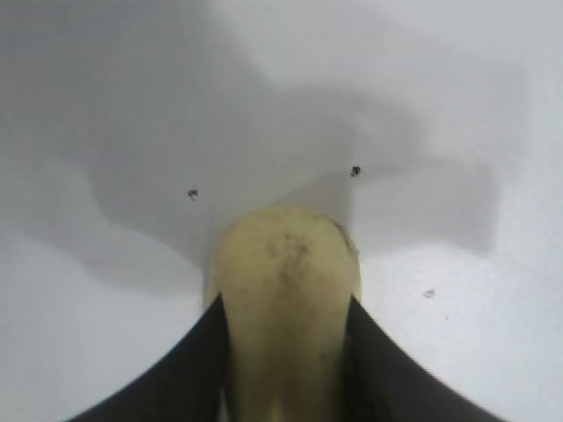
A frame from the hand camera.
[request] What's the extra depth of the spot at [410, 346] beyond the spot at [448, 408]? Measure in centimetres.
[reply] 6.3 cm
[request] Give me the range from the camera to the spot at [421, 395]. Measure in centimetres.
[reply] 7.2 cm
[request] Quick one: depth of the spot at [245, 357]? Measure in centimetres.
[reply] 9.3 cm
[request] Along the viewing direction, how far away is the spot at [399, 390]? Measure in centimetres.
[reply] 7.3 cm
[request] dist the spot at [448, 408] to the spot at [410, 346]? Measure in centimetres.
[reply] 6.5 cm
